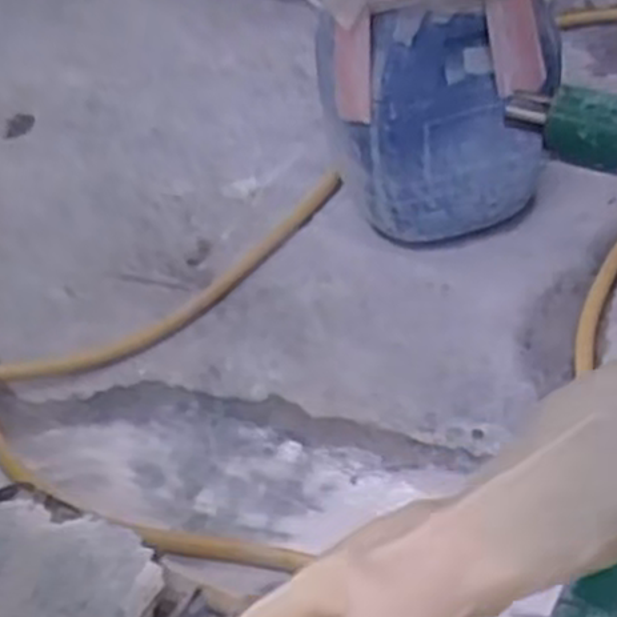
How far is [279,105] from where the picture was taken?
7.216ft

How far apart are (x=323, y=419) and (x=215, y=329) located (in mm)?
276

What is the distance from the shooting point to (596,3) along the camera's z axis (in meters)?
2.347

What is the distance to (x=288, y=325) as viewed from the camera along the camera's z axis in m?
1.768

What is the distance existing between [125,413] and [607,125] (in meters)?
0.953

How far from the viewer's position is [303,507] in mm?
1553

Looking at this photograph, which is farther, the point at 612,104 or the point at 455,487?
the point at 455,487

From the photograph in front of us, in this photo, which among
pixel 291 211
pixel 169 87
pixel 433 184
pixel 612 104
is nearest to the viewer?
pixel 612 104

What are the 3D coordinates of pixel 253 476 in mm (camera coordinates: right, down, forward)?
(-82, 253, 1577)

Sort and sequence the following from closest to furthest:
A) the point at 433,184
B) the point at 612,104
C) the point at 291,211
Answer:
the point at 612,104, the point at 433,184, the point at 291,211

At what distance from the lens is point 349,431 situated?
162.2 cm

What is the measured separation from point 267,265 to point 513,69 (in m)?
0.580

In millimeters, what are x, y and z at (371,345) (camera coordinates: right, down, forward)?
(108, 63, 1758)

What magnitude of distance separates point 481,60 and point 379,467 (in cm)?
65.0

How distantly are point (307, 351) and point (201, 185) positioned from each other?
19.04 inches

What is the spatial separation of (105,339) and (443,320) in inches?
23.25

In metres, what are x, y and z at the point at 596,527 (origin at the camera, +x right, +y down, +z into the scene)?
(0.129, 0.098, 0.466)

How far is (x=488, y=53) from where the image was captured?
1.566m

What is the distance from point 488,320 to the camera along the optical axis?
1766 mm

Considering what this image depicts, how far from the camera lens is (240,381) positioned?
170.3 centimetres

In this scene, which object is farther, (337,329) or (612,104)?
(337,329)

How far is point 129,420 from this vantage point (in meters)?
1.682

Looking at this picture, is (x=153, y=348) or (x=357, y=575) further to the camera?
(x=153, y=348)
